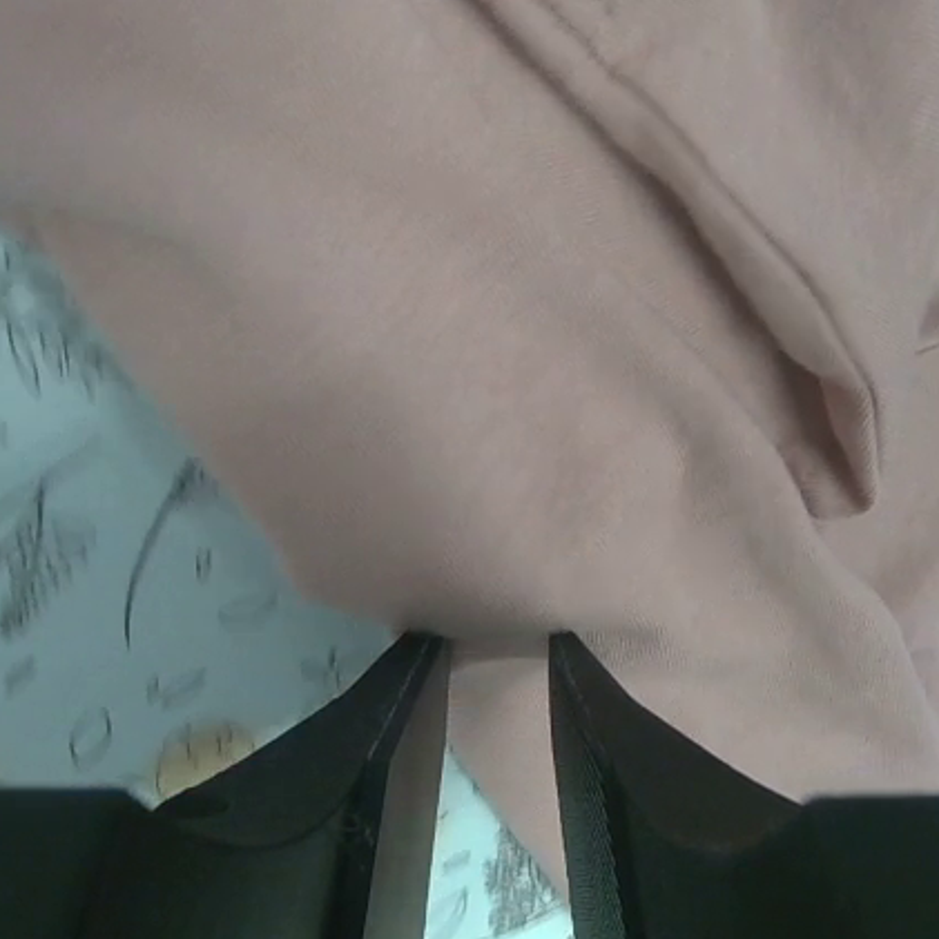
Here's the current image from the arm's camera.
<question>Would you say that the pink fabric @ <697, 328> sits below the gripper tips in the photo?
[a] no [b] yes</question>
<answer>a</answer>
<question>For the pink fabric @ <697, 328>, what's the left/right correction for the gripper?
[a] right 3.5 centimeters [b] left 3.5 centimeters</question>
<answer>a</answer>
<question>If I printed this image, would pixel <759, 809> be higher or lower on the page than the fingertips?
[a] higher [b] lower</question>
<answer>b</answer>
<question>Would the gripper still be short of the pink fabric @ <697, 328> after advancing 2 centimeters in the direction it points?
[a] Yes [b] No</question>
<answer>a</answer>
